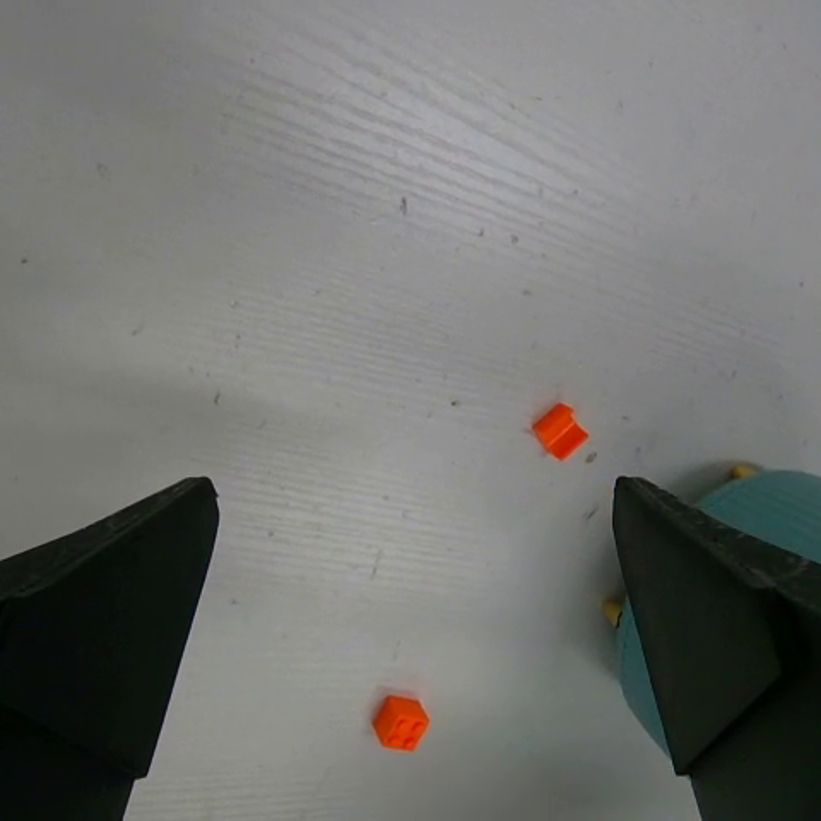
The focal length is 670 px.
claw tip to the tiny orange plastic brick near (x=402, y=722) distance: 0.163 meters.
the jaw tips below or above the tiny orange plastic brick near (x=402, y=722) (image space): Above.
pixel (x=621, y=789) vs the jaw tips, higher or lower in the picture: Lower.
